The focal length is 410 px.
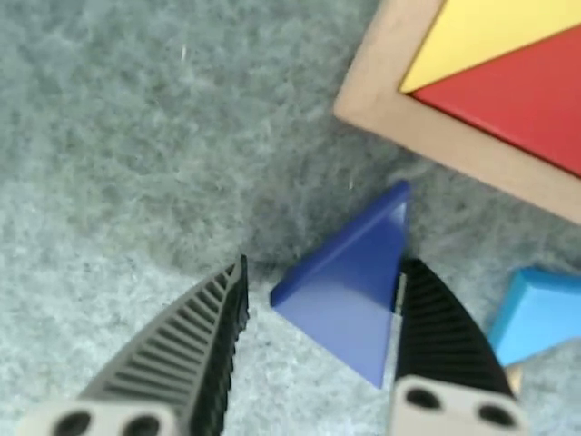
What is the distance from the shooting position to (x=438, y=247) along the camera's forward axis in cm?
11.4

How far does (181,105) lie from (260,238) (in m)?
0.040

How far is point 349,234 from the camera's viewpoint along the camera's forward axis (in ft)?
0.346

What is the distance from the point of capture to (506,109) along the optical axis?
89mm

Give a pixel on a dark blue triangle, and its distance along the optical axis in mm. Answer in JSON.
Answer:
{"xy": [350, 291], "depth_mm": 113}

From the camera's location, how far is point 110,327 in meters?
0.126

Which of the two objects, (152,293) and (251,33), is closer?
(251,33)

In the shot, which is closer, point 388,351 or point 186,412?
point 186,412

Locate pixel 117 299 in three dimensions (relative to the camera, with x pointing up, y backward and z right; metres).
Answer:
(-0.024, -0.122, -0.051)

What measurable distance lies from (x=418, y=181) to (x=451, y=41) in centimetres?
3.5

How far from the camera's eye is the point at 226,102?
0.097 meters

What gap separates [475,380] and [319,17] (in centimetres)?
8.0

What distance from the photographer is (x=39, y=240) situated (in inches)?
4.43

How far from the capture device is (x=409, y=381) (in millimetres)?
76

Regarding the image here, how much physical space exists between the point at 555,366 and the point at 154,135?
14.3 cm

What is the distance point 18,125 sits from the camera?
0.099 m

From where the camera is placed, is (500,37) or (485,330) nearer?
(500,37)

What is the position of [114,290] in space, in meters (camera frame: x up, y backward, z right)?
(-0.021, -0.120, -0.051)
